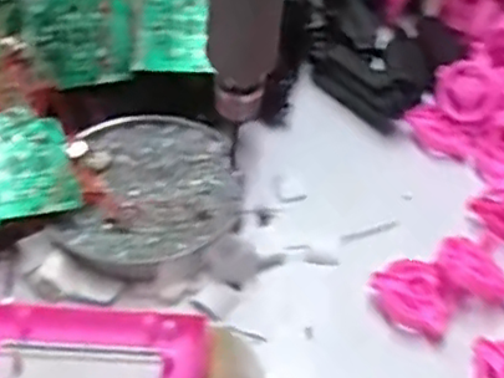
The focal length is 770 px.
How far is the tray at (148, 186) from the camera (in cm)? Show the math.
Endpoints: (48, 225), (233, 225)
Actual size ≈ 13.0 cm
Size in the image = 233 - 48 = 185 px
Distance = focal length * actual size / size in the image = 770 * 13.0 / 185 = 54.1 cm
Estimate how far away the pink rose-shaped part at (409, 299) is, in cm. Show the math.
Endpoints: (374, 303), (449, 303)
Actual size ≈ 4.9 cm
Size in the image = 449 - 374 = 75 px
Distance = focal length * actual size / size in the image = 770 * 4.9 / 75 = 50.3 cm
